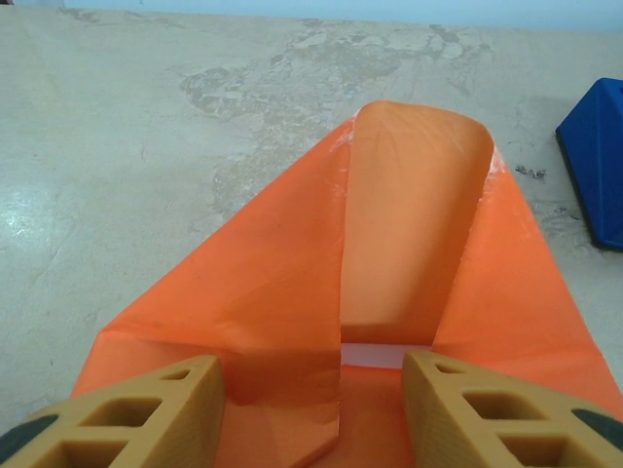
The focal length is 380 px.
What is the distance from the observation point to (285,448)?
8.6 cm

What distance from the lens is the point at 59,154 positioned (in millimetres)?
318

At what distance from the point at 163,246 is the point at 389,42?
1.165 ft

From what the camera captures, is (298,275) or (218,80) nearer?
(298,275)

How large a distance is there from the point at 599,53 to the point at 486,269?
549mm

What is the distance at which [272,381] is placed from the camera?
0.291ft

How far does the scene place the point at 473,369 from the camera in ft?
0.260

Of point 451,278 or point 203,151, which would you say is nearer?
point 451,278

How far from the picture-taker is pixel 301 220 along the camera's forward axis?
0.089 metres

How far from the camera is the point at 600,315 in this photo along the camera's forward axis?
273 millimetres

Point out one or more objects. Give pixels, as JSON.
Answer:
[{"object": "paper", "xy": [409, 224]}]

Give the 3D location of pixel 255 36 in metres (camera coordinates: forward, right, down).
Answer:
(0.436, -0.060, -0.225)

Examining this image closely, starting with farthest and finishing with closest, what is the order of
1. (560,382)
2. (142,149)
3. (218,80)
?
(218,80)
(142,149)
(560,382)

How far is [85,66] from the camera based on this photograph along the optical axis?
0.384 meters

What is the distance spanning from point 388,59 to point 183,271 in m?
0.414

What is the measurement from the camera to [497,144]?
36.5 centimetres

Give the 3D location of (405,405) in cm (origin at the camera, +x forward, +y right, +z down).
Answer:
(9.3, 2.4, 4.3)

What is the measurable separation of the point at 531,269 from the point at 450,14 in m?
0.523
